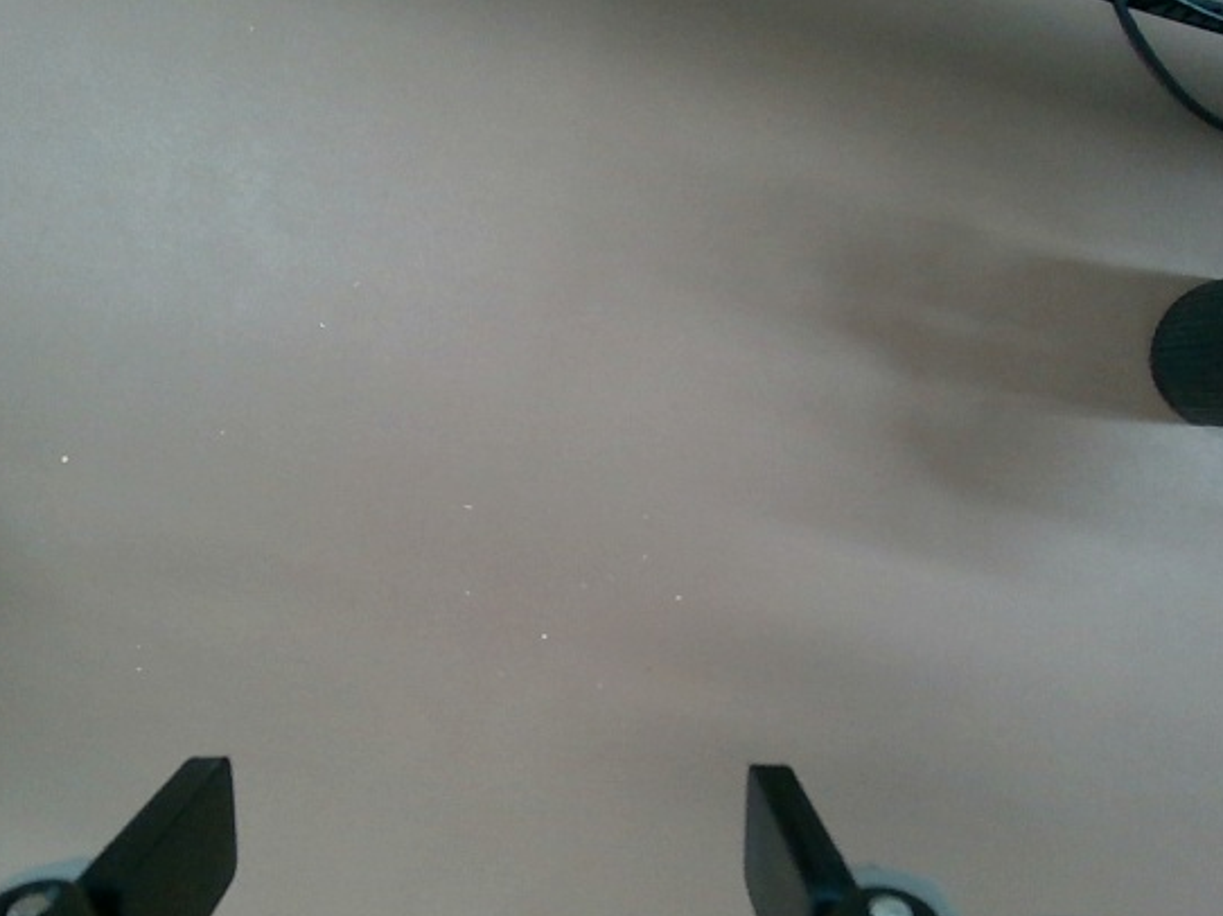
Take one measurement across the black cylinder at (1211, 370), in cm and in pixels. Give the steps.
Real span ≈ 8.7 cm
Opposite edges: (1211, 283), (1211, 425)
Span in pixels = 425 - 283 = 142 px
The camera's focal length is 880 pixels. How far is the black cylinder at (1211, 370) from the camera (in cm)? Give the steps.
Distance from the camera = focal length · real span / span in pixels = 880 · 8.7 / 142 = 53.9 cm
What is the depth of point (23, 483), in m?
0.570
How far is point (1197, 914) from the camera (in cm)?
60.1
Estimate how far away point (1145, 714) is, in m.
0.587
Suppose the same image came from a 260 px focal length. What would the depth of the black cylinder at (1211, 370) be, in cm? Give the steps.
Distance from the camera = focal length · real span / span in pixels = 260 · 8.7 / 142 = 15.9 cm
